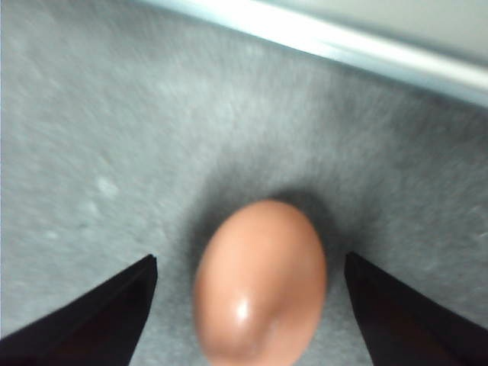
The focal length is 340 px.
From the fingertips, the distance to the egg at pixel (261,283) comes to 17 millimetres.
